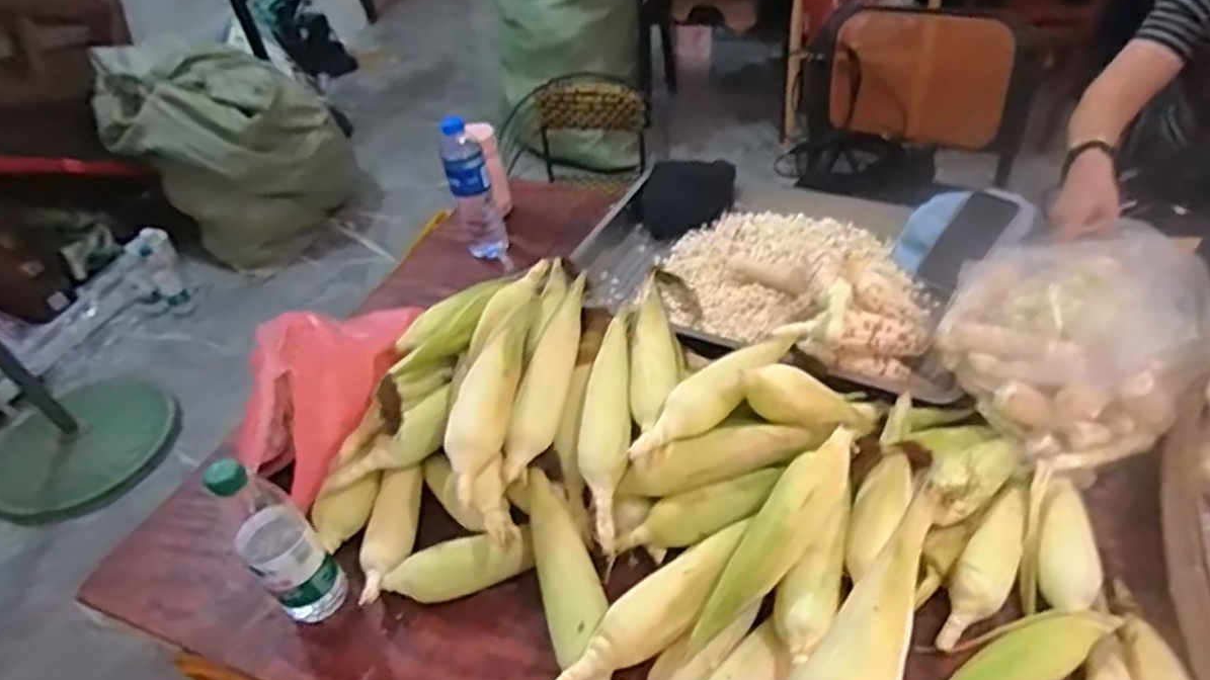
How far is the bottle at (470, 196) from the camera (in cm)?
118.2
